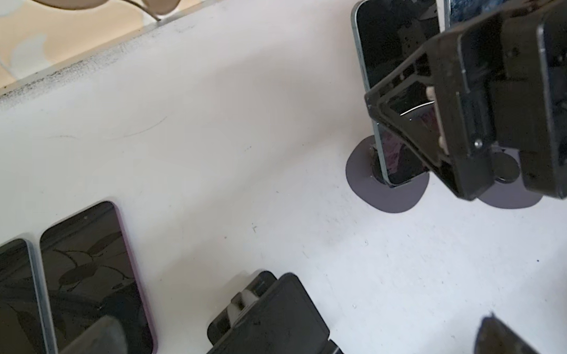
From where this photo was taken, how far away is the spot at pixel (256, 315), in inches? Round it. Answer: 8 inches
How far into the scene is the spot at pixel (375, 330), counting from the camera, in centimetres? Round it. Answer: 31 centimetres
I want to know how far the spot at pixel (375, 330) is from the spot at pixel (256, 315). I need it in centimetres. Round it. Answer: 15 centimetres
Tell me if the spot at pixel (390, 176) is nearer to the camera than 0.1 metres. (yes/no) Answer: no
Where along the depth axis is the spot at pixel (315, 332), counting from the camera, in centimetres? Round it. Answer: 24 centimetres
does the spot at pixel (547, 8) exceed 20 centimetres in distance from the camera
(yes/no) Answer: no
